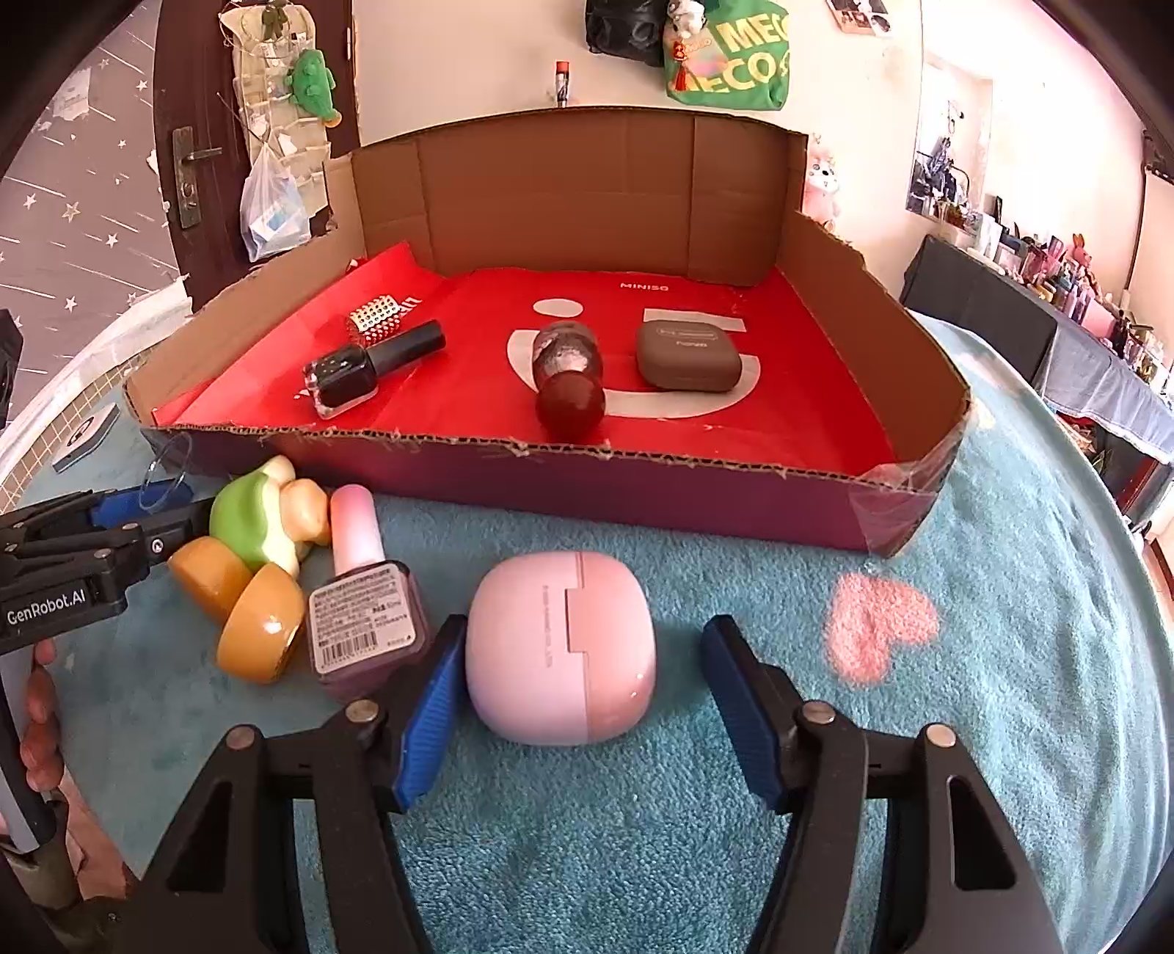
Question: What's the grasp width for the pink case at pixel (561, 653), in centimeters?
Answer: 4.2 centimetres

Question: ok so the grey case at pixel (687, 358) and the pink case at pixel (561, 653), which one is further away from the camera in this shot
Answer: the grey case

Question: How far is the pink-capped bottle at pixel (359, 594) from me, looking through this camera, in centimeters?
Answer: 10.8 centimetres

